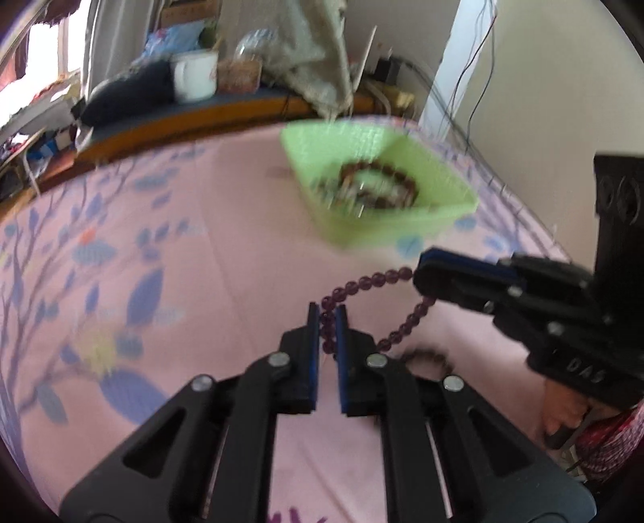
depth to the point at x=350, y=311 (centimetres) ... 17.1
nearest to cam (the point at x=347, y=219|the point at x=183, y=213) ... point at x=347, y=219
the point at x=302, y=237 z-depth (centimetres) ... 21.1
